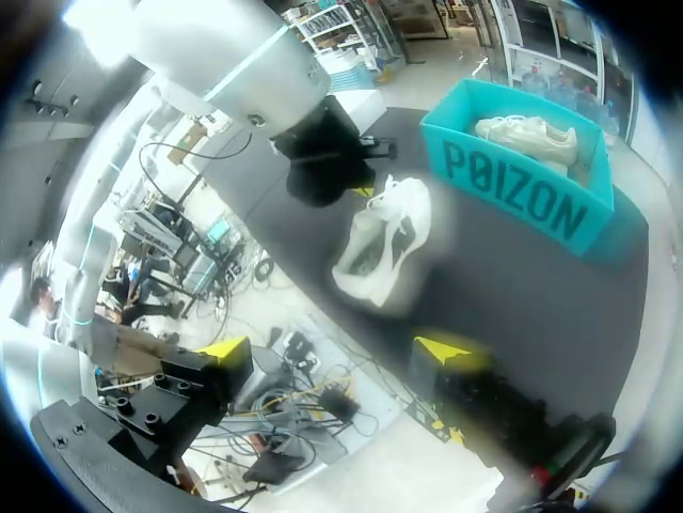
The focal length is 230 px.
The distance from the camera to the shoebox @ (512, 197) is thirty-two centimetres.
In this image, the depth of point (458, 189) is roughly forty-four centimetres.
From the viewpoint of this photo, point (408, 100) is one hundred ninety-seven centimetres away.
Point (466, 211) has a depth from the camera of forty-one centimetres.
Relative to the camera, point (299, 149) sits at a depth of twenty-one centimetres.
